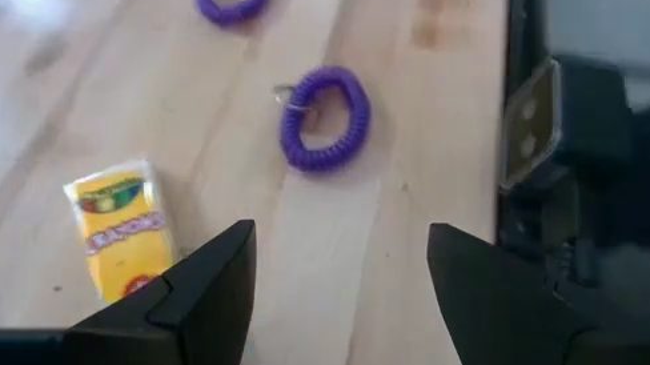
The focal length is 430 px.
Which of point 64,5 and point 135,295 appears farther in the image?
point 64,5

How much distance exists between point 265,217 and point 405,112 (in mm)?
89

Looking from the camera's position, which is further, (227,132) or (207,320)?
(227,132)

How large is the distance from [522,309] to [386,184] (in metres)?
0.133

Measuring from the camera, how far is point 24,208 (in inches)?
7.54

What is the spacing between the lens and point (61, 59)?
234 mm

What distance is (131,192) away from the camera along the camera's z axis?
17.8 cm

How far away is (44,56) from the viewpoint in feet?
0.768

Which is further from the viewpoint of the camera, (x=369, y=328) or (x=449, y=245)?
(x=369, y=328)

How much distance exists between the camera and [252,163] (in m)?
0.205

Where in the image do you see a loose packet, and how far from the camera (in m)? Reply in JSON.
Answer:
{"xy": [117, 227], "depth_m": 0.170}

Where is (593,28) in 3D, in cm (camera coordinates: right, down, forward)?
(15.3, -8.8, 25.0)

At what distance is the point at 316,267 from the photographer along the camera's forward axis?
18.2 centimetres

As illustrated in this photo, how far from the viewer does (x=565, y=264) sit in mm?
153

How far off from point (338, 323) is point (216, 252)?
102mm

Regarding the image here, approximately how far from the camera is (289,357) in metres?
0.166

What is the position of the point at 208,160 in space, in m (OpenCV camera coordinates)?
(-0.056, -0.011, 0.205)

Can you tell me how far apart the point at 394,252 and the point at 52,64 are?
0.695 feet
